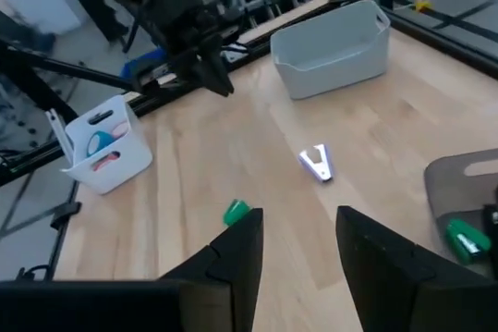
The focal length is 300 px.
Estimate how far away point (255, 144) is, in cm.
50.5
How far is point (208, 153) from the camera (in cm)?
53.4
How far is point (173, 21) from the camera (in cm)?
38.2
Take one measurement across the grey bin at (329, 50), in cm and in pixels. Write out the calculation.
True size ~ 18.3 cm
Opposite edges: (276, 67), (389, 32)
Apparent size = sqrt((389 - 276)**2 + (67 - 32)**2) = 118 px
